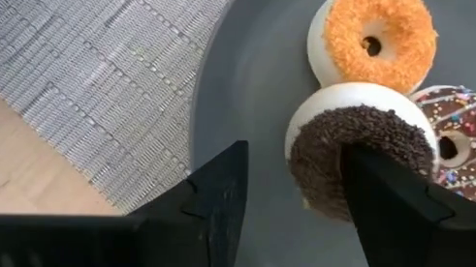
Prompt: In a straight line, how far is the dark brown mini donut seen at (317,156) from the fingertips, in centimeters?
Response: 1.3

